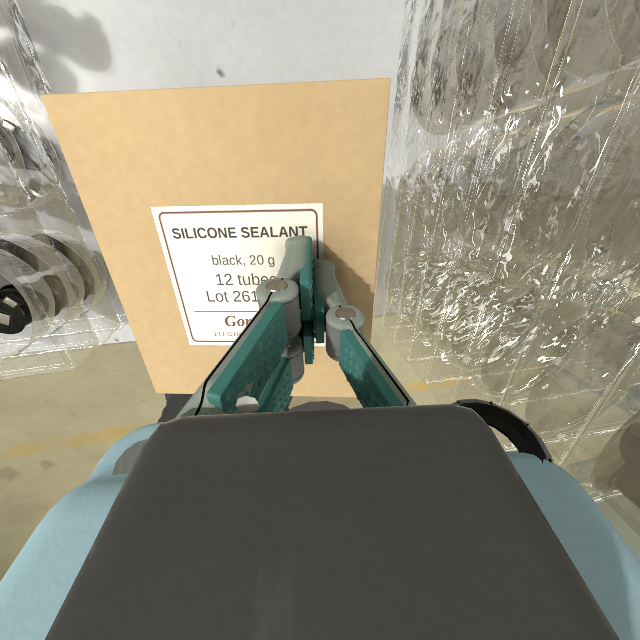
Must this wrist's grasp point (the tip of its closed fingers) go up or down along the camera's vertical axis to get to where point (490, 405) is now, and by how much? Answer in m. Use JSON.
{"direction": "down", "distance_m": 0.032}

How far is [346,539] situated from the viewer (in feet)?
0.053

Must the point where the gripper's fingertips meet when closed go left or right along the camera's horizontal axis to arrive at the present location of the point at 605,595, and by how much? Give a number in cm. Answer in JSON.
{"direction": "right", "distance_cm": 3.6}

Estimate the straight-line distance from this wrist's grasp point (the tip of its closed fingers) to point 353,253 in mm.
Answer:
33

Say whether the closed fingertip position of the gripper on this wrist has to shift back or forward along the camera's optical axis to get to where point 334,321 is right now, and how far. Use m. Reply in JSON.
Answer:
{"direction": "back", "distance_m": 0.038}

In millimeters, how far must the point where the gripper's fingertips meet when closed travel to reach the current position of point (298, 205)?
44

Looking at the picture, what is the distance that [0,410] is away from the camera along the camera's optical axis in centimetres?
112.0

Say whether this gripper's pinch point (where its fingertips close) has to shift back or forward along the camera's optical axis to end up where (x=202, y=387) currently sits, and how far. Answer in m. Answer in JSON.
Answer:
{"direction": "back", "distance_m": 0.075}

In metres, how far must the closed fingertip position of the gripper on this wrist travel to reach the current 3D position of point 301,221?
0.037

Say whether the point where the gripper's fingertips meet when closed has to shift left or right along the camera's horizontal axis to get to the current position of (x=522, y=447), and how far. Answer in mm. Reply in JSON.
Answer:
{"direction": "right", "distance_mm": 39}

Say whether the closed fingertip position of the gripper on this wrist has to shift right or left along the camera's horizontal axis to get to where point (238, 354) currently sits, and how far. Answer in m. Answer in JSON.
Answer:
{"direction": "left", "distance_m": 0.016}

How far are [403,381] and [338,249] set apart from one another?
60.67 inches

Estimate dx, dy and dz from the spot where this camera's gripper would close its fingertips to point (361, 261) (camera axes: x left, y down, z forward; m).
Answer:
(-0.027, -0.017, 0.012)

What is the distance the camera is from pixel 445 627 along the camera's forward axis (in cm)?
1.3

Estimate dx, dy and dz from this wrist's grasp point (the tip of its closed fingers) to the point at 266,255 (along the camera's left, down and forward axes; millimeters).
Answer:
(26, -20, 13)

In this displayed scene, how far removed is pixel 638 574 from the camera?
3.0cm

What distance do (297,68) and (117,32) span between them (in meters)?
0.150

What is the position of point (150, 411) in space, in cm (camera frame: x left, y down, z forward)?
(84.5, 45.6, 127.6)

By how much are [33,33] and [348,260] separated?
1.041ft

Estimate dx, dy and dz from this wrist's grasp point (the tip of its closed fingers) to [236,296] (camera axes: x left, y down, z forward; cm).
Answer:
(4.7, 0.2, 2.5)
